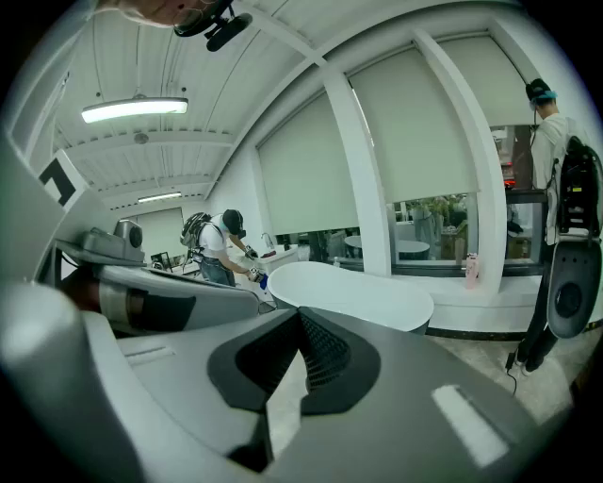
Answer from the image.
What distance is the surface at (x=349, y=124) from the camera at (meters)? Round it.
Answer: Around 1.02 meters.
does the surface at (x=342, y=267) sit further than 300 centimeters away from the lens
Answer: No.
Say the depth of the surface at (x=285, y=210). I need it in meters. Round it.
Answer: Roughly 2.07 meters.
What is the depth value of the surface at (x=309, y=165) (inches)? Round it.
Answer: Estimated at 62 inches.
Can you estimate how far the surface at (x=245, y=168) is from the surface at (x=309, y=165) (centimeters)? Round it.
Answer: Around 141 centimeters.
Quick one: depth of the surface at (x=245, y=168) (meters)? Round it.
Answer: It's 2.35 meters away.
